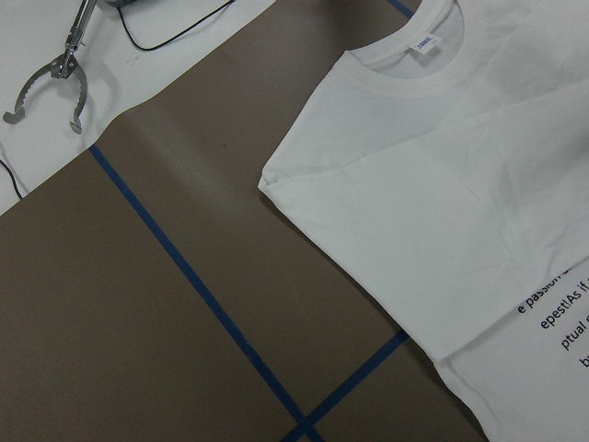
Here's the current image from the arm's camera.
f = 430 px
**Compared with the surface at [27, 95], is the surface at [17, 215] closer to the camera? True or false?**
true

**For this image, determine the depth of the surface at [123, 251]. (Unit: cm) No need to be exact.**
The surface at [123, 251] sits about 47 cm away.

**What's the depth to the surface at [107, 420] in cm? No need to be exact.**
42 cm from the camera.

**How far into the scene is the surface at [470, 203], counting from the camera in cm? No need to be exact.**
The depth is 44 cm.

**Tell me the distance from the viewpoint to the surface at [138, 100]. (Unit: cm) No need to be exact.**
Its depth is about 66 cm.

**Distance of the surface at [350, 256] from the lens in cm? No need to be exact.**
It's 44 cm away.

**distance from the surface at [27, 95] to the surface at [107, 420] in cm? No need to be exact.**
My estimate is 54 cm.

